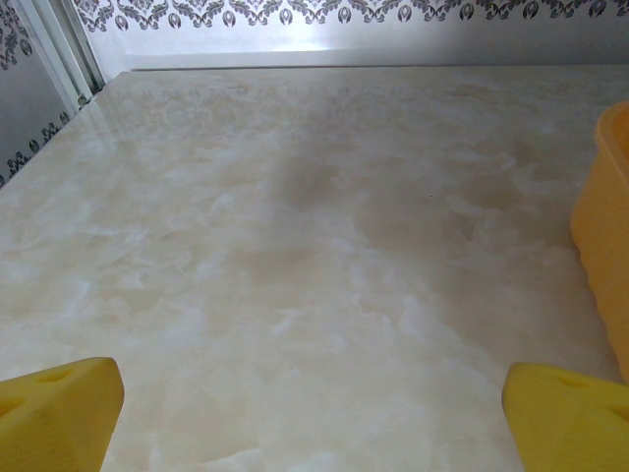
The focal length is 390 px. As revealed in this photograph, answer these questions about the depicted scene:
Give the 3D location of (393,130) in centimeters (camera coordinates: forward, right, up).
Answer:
(31.0, 6.9, 8.7)

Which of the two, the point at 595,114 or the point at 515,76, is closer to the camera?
the point at 595,114

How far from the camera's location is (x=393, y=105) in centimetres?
33.8

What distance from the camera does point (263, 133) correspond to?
318 mm

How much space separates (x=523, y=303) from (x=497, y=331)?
0.93 inches

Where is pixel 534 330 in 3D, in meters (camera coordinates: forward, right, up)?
(0.180, 0.106, -0.043)

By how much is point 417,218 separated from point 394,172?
1.91 inches

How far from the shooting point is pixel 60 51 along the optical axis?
413 millimetres

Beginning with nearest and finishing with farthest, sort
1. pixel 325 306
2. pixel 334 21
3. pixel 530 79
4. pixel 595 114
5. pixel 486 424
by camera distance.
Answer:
pixel 486 424 → pixel 325 306 → pixel 595 114 → pixel 530 79 → pixel 334 21

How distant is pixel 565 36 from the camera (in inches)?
14.99

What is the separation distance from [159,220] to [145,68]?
286 mm

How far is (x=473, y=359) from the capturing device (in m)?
0.172

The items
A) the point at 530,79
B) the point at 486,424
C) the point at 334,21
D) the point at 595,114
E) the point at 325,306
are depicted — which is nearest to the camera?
the point at 486,424

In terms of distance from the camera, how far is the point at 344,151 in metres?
0.293

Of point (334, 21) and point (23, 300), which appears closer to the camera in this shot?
point (23, 300)

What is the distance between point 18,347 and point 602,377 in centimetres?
27.1

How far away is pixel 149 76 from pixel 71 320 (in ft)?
1.016

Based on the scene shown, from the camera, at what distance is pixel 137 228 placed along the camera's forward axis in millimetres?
246

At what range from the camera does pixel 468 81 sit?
364mm

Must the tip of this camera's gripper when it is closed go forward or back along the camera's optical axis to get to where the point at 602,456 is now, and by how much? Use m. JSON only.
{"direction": "back", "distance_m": 0.029}

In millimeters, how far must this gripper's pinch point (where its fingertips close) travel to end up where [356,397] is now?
79

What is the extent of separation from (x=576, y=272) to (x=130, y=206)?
27.1 centimetres

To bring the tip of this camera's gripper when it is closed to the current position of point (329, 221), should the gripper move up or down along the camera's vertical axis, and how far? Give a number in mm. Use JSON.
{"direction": "up", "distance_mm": 45}

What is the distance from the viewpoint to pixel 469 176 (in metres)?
0.263

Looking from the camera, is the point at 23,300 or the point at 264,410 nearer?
the point at 264,410

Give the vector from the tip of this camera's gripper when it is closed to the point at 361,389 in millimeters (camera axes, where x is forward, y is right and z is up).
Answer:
(72, 22, -30)

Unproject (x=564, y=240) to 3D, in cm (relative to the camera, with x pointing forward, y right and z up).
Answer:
(21.7, 14.6, -0.1)
